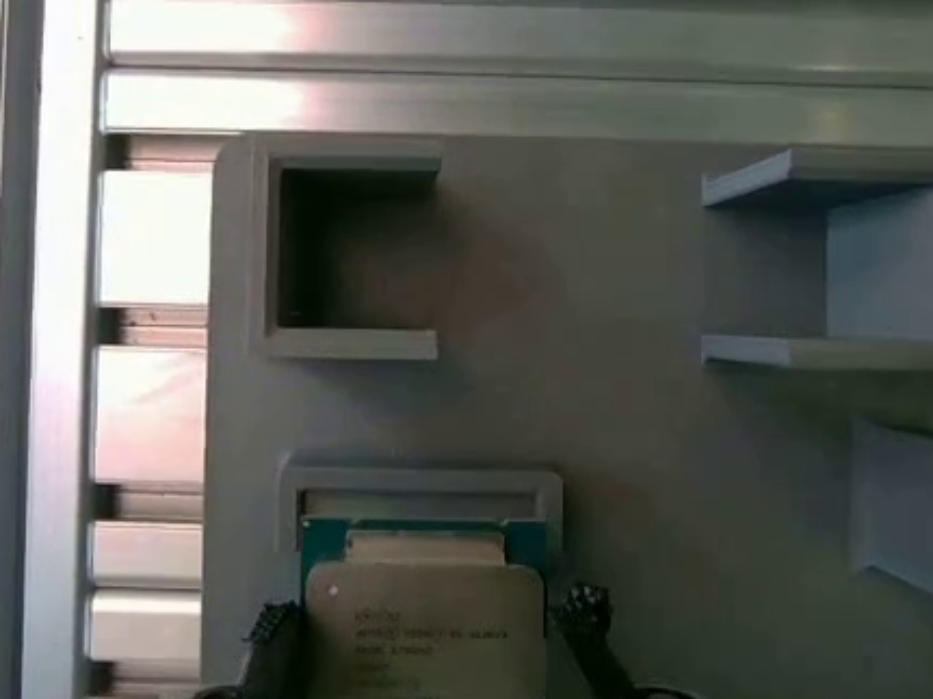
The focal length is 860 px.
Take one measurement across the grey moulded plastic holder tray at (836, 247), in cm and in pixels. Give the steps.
Physical size ≈ 3.8 cm
Edge pixels: (838, 150), (838, 368)
Size in pixels = 368 - 150 = 218 px
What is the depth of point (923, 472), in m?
0.166
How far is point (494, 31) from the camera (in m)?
0.196
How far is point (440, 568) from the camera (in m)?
0.153
